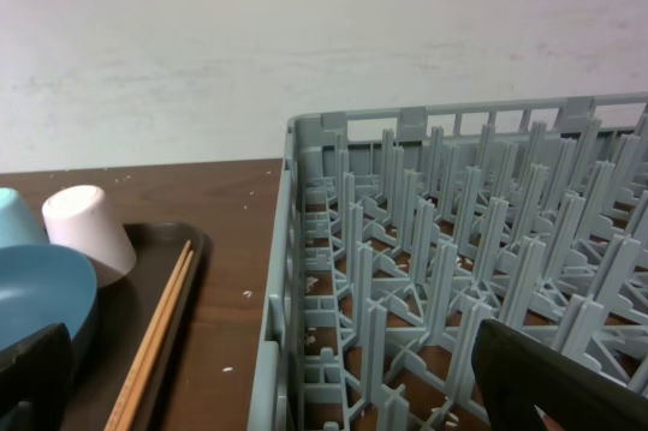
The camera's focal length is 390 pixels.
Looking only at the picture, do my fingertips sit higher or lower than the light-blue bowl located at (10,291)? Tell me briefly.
In the picture, the fingertips appear lower than the light-blue bowl located at (10,291).

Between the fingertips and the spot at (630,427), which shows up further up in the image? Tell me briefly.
In the image, the fingertips appear further up.

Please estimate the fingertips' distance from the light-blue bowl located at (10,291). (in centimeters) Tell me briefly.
About 36.4 centimetres straight-line.

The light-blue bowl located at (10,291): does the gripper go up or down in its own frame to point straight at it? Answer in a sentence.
It's down.

